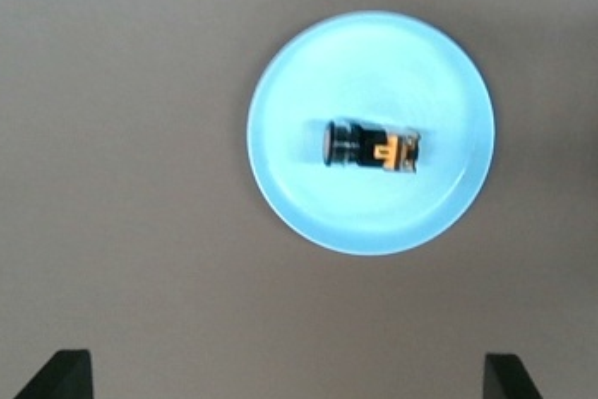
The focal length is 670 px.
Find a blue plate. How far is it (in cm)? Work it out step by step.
Location: (290, 185)
Endpoints: (247, 133), (494, 133)
Apparent size = 494 - 247 = 247 px
True size ≈ 18.7 cm
Distance from the camera = focal length · true size / apparent size = 670 · 18.7 / 247 = 50.7 cm
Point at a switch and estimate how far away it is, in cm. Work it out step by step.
Location: (370, 146)
Endpoints: (323, 141), (417, 152)
Apparent size = √((417 - 323)² + (152 - 141)²) = 95 px
True size ≈ 6.9 cm
Distance from the camera = focal length · true size / apparent size = 670 · 6.9 / 95 = 48.7 cm
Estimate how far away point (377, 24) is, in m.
0.493
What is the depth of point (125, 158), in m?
0.520
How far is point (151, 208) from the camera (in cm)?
52.9
